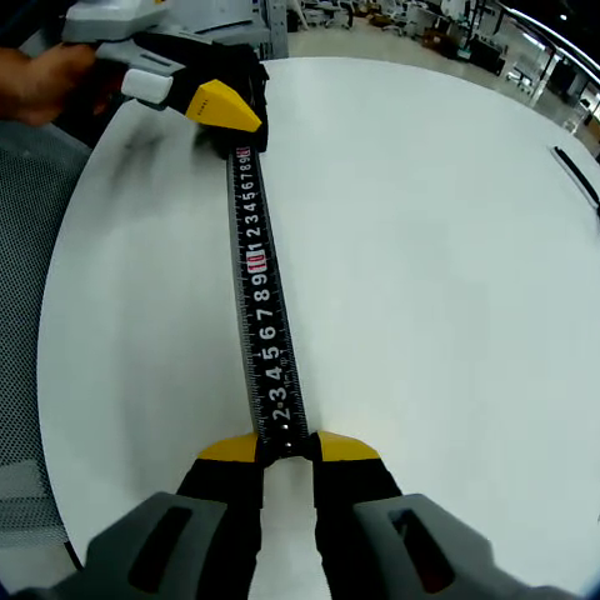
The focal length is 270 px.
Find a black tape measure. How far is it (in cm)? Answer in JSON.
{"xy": [269, 361], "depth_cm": 11.4}
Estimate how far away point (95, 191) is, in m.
0.19
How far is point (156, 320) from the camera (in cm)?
15.0
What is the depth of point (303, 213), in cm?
16.7
